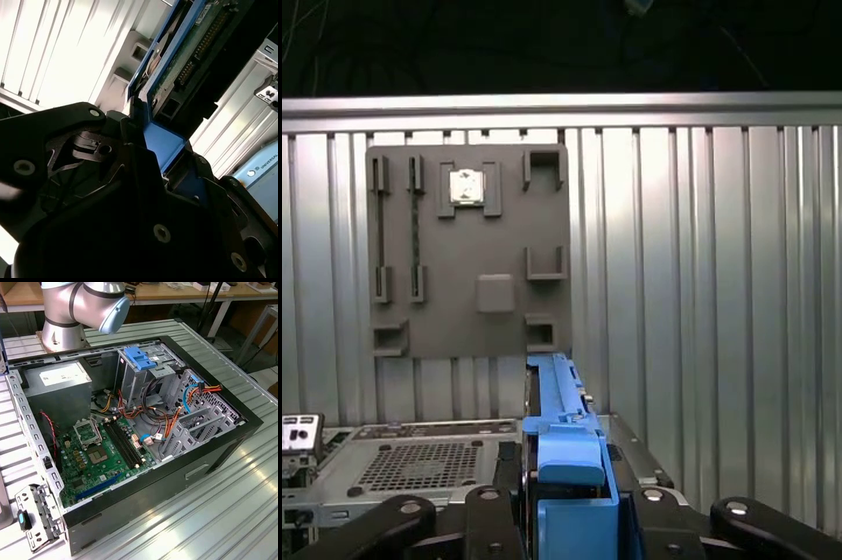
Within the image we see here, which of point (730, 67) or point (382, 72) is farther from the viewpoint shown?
point (730, 67)

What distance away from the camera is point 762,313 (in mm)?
516

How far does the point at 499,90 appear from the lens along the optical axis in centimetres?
130.1

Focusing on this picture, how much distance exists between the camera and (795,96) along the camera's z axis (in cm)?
51.4

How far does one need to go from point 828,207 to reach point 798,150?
0.234ft

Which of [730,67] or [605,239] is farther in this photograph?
[730,67]

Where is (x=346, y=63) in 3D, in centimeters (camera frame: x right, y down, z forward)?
(-60.4, -60.8, 125.5)

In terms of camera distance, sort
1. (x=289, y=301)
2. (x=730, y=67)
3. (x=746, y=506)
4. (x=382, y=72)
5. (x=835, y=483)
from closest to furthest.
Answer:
(x=746, y=506), (x=289, y=301), (x=835, y=483), (x=382, y=72), (x=730, y=67)

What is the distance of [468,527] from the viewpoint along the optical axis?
9.4cm

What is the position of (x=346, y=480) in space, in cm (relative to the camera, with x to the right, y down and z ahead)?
(-16.2, 15.2, 33.4)

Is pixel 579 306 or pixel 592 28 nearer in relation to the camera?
pixel 579 306

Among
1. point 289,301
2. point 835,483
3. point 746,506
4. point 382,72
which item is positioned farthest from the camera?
point 382,72

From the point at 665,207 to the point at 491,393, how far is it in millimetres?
271

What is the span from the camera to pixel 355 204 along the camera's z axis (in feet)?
1.529

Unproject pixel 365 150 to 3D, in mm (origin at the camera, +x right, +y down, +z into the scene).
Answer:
(-201, -132, 460)

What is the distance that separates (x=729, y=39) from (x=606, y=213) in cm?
116.5

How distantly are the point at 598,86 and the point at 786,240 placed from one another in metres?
0.973

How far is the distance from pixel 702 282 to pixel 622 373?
0.433 ft

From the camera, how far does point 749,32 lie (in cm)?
137.8

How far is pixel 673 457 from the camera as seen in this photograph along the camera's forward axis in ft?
1.663

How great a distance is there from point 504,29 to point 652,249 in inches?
42.32

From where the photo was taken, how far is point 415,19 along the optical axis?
1.270m

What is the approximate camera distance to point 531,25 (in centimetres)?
130.5
